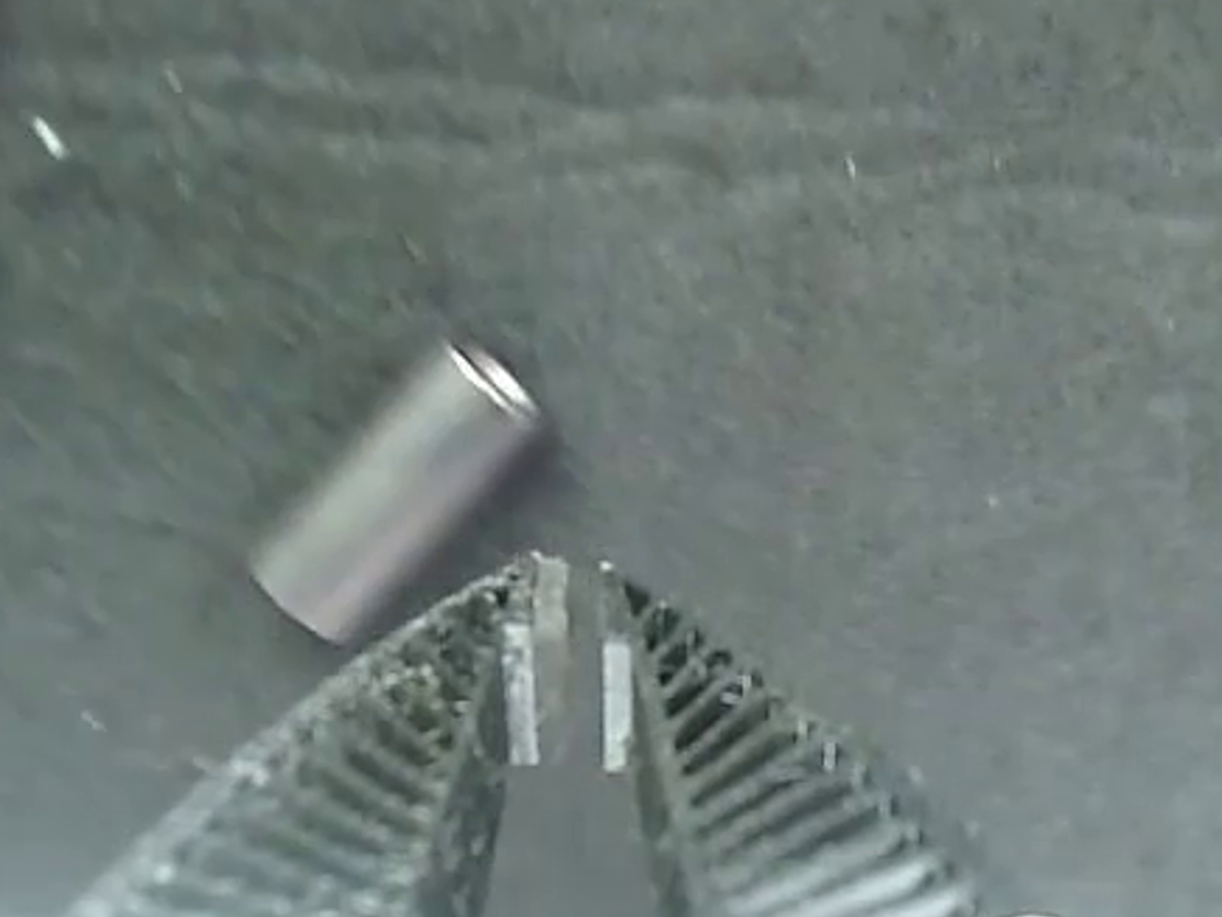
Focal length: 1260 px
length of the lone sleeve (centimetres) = 4.0
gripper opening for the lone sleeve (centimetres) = 1.6
